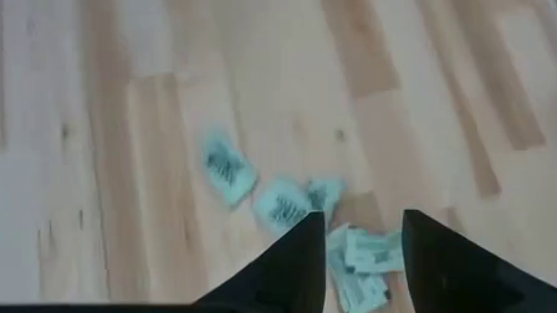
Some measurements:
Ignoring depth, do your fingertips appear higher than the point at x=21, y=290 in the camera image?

yes

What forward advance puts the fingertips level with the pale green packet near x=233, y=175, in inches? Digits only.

7.6

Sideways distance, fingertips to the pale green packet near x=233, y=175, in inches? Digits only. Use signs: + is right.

-3.4

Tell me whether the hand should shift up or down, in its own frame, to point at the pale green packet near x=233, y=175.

down

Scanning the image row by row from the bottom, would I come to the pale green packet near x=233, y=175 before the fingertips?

no

